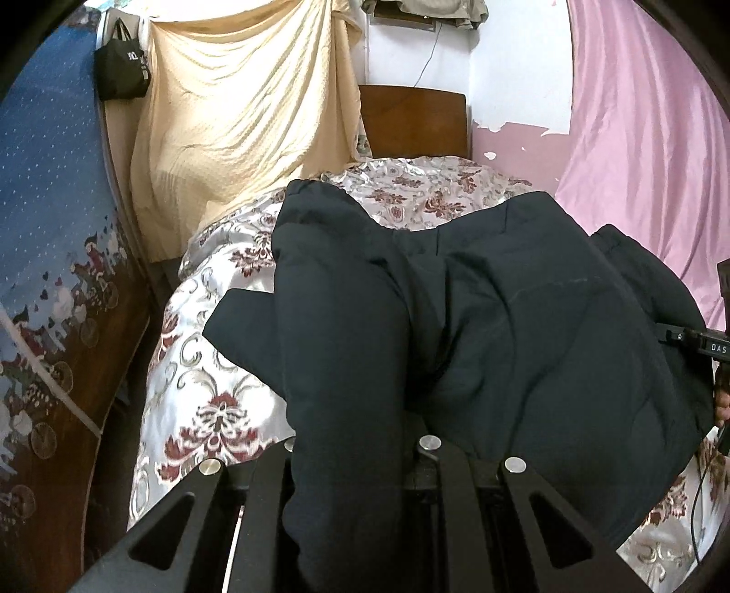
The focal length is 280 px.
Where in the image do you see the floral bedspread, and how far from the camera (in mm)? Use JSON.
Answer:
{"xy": [205, 402], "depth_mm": 307}

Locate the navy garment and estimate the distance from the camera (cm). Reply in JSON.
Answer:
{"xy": [478, 296], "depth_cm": 14.7}

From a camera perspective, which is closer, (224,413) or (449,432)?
(449,432)

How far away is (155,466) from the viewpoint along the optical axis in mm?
230

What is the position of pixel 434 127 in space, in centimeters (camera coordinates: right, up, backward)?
(45.8, 117.5, -141.8)

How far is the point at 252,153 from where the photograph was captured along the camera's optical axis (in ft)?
3.205

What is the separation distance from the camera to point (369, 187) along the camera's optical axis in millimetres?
1060

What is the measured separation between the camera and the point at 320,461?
62mm

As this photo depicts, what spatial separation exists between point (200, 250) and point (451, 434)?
74.1 cm

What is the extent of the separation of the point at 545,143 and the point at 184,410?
1.605 metres

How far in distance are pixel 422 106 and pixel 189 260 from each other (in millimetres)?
1554

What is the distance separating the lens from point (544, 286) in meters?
0.139

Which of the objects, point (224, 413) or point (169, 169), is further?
point (169, 169)

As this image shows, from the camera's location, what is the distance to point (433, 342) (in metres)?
0.135

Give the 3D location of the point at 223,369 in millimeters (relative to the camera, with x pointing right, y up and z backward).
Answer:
(-191, -73, -353)

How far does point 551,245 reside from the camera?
0.525 feet

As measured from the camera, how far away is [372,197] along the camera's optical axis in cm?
94.7

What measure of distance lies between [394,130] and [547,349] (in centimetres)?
170.2

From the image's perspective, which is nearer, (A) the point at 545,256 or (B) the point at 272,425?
(A) the point at 545,256
